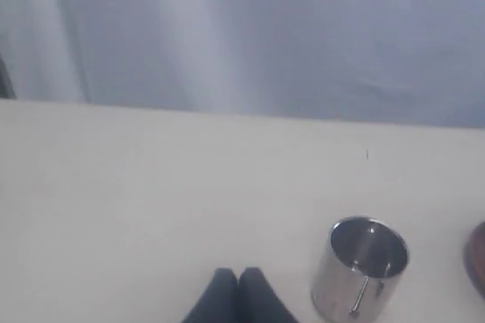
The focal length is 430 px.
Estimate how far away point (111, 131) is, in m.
0.576
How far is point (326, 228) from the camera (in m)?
0.489
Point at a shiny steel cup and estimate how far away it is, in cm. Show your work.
Location: (364, 260)
Endpoints: (332, 321), (381, 222)
Apparent span = √((381 - 332)² + (321 - 222)²) = 110 px
Physical span ≈ 10.0 cm
Distance = focal length × physical span / apparent span = 430 × 10.0 / 110 = 39.1 cm
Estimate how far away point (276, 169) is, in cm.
55.4
